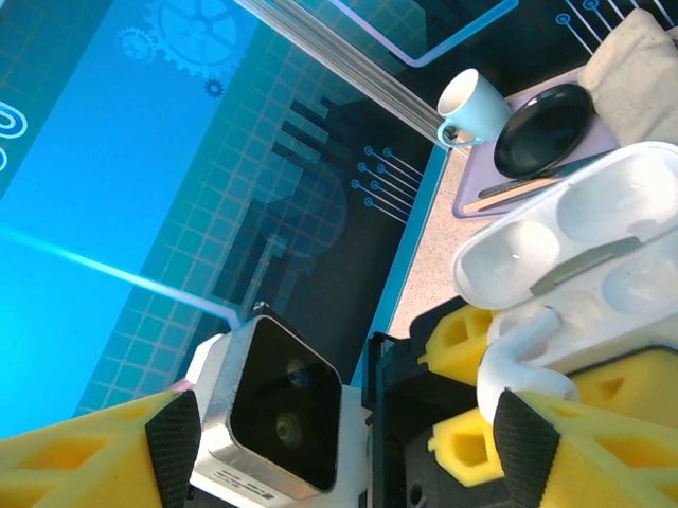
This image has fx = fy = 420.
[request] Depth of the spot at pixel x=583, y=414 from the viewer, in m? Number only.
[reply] 0.075
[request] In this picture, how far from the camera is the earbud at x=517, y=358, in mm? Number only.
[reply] 103
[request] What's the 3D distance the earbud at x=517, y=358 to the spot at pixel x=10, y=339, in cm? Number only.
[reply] 65.9
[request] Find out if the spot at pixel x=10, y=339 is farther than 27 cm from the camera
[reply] Yes.
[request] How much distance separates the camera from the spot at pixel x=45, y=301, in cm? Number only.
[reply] 56.3
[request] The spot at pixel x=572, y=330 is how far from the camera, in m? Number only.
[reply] 0.098
